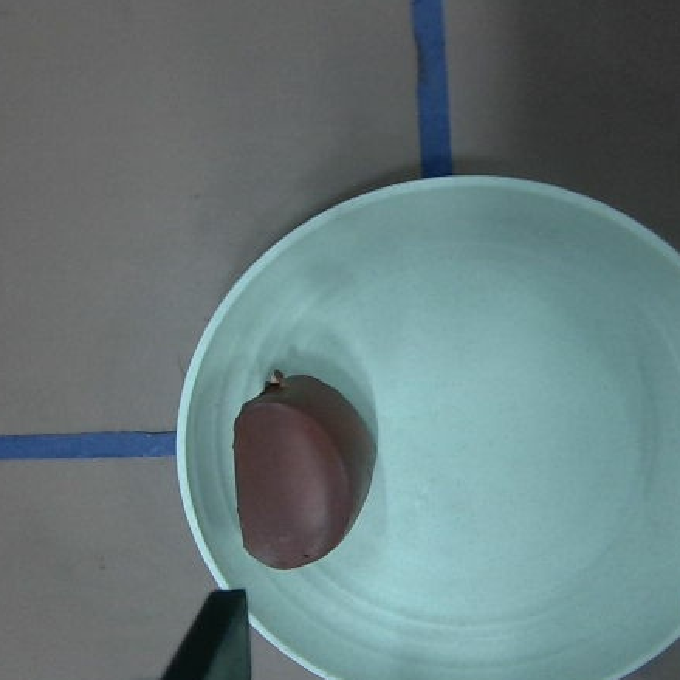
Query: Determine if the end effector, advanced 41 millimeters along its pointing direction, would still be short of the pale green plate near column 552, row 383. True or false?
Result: True
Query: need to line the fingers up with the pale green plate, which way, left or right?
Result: right
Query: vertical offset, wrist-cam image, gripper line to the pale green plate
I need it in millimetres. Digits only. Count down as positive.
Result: -34
